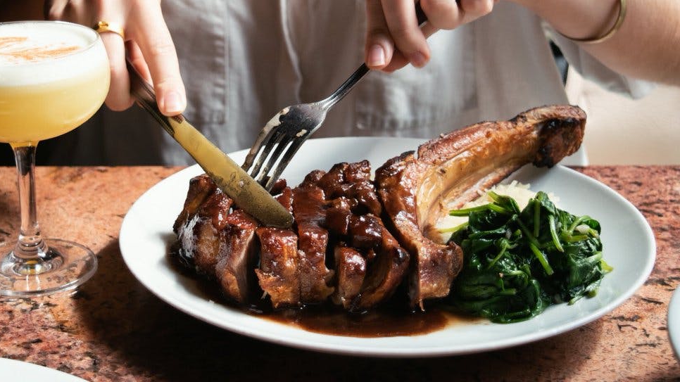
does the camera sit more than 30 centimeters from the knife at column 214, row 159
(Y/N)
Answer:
Y
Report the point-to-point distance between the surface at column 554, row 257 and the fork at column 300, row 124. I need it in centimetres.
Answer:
16.2 centimeters
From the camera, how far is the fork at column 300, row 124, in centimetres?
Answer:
67.1 centimeters
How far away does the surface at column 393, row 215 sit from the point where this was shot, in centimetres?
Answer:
60.6 centimeters
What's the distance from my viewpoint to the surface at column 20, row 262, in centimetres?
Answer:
64.1 centimeters
